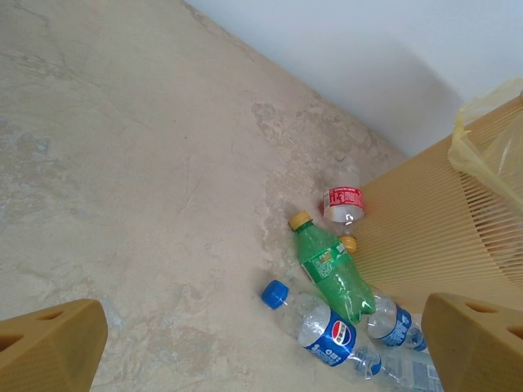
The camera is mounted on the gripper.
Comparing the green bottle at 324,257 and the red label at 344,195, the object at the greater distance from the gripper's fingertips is the red label.
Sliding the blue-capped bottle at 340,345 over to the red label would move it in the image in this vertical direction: up.
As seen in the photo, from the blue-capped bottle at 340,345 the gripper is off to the left.
